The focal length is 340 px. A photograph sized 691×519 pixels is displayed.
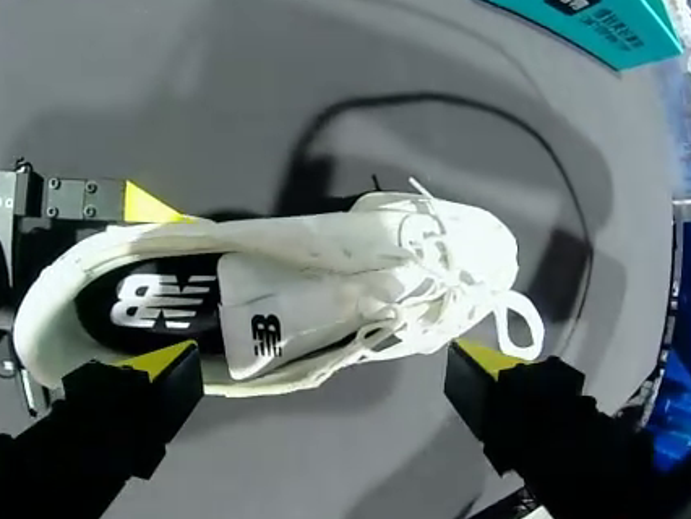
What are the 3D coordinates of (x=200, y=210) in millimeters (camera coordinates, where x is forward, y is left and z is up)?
(203, 92, 30)

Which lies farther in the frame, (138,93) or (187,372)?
(138,93)

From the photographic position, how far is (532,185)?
300mm

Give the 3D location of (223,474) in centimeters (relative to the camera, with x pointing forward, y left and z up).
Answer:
(22.4, 9.3, -17.5)

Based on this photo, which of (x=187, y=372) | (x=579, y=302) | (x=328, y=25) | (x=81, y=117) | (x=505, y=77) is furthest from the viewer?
(x=579, y=302)

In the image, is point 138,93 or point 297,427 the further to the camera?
point 297,427

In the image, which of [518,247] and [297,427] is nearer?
[297,427]

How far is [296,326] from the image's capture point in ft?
0.436

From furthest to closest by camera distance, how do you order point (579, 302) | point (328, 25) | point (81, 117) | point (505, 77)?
point (579, 302), point (505, 77), point (328, 25), point (81, 117)

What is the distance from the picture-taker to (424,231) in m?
0.173

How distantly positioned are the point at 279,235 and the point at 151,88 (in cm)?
15.2

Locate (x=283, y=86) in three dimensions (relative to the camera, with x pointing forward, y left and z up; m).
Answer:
(0.212, 0.042, 0.118)

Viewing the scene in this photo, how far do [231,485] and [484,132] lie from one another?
370 millimetres

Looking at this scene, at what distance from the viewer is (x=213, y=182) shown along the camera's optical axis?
0.668 ft

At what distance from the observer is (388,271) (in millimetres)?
156

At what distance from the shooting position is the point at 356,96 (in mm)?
230

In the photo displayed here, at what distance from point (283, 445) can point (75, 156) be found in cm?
25.8

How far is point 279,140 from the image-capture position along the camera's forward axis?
0.215 m

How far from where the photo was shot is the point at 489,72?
0.271 meters

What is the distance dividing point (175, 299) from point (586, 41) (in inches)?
21.00

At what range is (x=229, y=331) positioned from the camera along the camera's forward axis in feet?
0.398

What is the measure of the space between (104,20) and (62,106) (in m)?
0.073

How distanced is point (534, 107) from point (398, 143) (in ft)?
0.594
